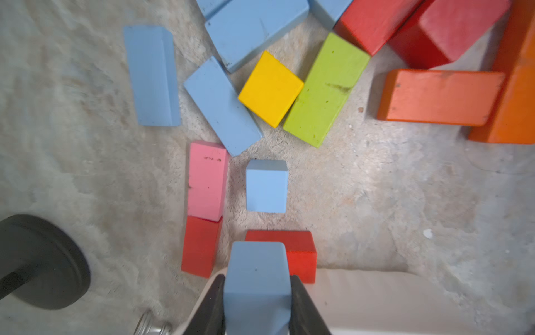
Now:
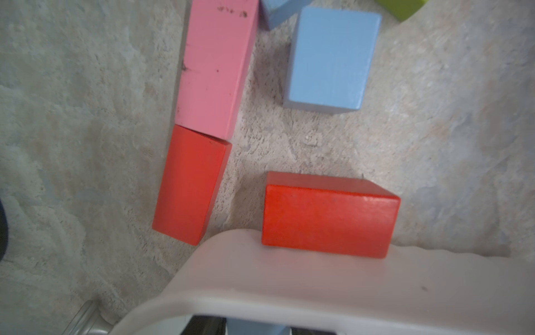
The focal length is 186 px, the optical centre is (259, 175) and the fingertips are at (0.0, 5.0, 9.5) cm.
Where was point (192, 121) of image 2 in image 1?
[197, 213]
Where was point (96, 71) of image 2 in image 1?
[137, 182]
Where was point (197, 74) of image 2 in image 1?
[197, 190]
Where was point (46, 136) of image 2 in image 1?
[110, 218]
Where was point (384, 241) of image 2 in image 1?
[311, 274]
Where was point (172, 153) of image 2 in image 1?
[187, 229]
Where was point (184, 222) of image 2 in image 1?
[199, 266]
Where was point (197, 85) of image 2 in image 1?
[198, 195]
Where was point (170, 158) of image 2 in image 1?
[187, 232]
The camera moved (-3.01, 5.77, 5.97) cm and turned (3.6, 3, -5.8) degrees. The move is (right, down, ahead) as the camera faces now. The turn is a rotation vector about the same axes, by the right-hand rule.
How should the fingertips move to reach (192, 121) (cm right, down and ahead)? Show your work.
Same point in image 1: (197, 213)
Lens distortion: small, but non-square pixels can throw off triangulation
Depth by eye ≈ 9.1 cm
Right of the camera ≈ -3.3 cm
Down from the camera ≈ -2.5 cm
Offset = (right, down, depth) - fingertips = (-3.3, -2.5, 9.1) - (0.0, 5.0, 9.5) = (-3.3, -7.5, -0.4) cm
Between the fingers? no
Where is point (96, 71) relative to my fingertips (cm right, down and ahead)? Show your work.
Same point in image 1: (137, 182)
Lens distortion: small, but non-square pixels can throw off triangulation
Depth by eye ≈ 10.3 cm
Right of the camera ≈ -9.0 cm
Down from the camera ≈ -5.4 cm
Offset = (right, down, depth) - fingertips = (-9.0, -5.4, 10.3) - (0.0, 5.0, 9.5) = (-9.0, -10.4, 0.8) cm
Between the fingers? no
